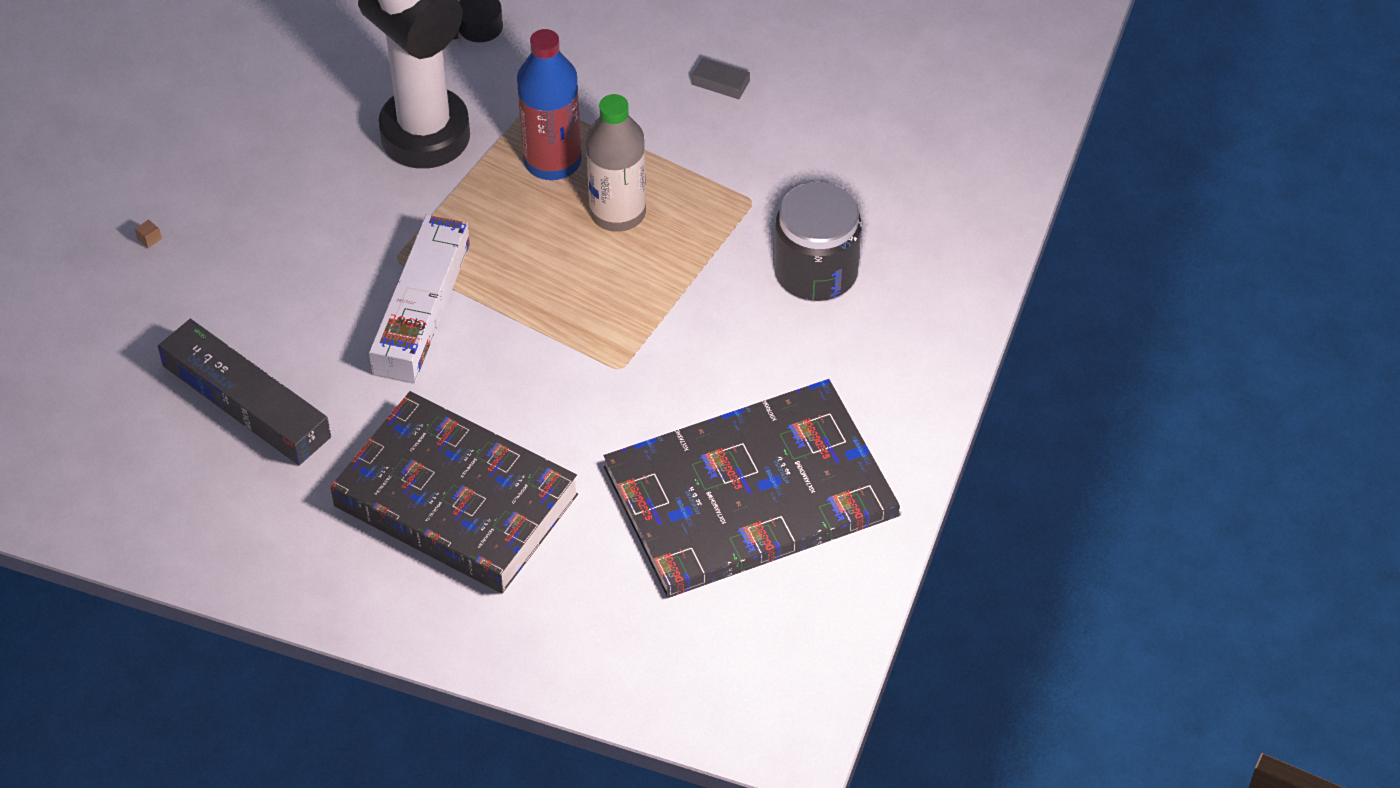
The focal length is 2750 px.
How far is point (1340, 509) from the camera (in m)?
3.480
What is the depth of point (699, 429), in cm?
273.5
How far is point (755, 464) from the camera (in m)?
2.710
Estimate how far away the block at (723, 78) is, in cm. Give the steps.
Real size ~ 6.1 cm
Edge pixels: (695, 70), (746, 86)
Size in the image = sqrt((746 - 695)**2 + (86 - 70)**2) = 53 px
Depth = focal length * real size / size in the image = 2750 * 6.1 / 53 = 316.5 cm
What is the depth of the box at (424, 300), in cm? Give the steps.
Real size ~ 5.4 cm
Edge pixels: (395, 288), (444, 308)
Size in the image = sqrt((444 - 395)**2 + (308 - 288)**2) = 53 px
Depth = focal length * real size / size in the image = 2750 * 5.4 / 53 = 280.2 cm
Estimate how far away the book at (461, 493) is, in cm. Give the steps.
Real size ~ 20.4 cm
Edge pixels: (366, 444), (545, 537)
Size in the image = sqrt((545 - 366)**2 + (537 - 444)**2) = 202 px
Depth = focal length * real size / size in the image = 2750 * 20.4 / 202 = 277.7 cm
